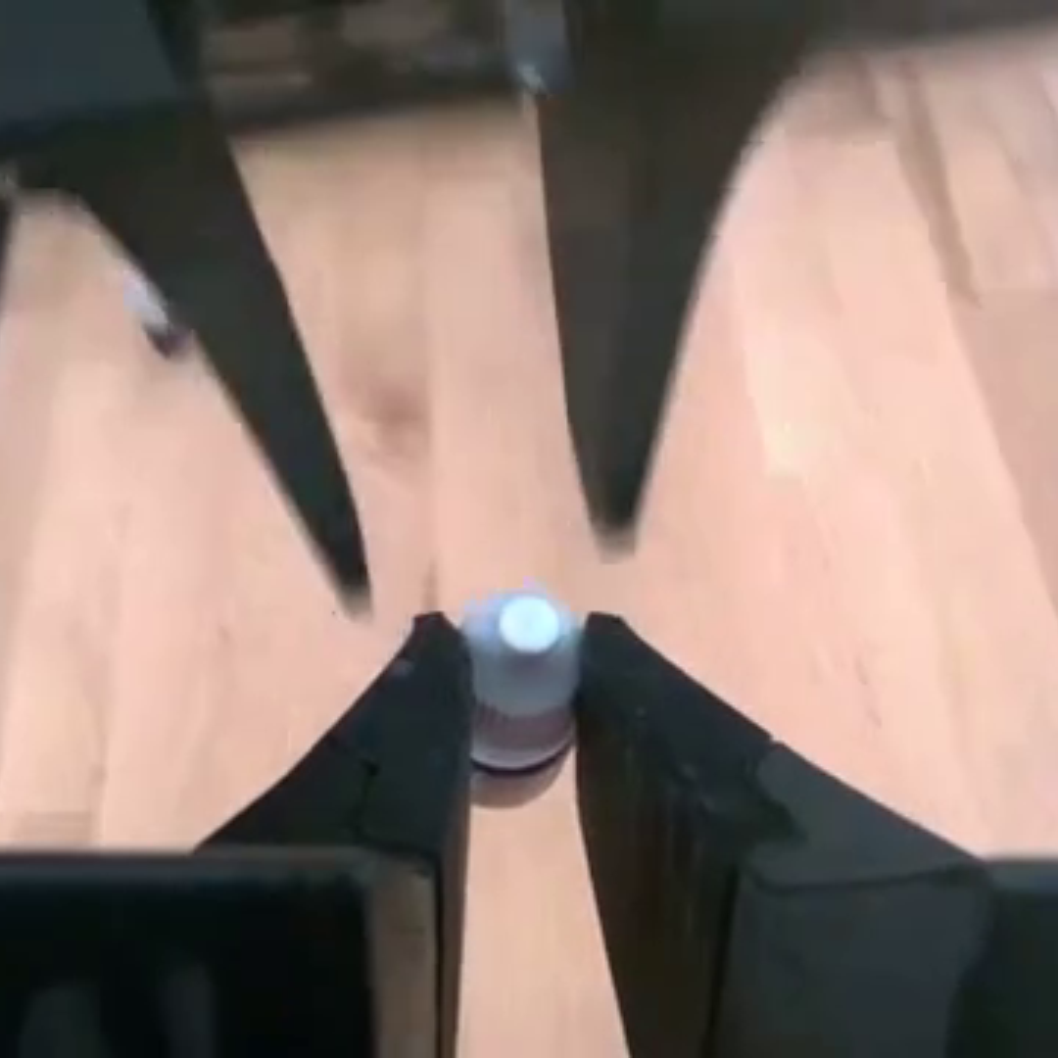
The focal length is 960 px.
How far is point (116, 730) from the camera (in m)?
0.396
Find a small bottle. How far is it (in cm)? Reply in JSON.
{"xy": [518, 630], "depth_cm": 10.0}
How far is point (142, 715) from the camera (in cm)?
39.7
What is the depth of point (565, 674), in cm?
10.0
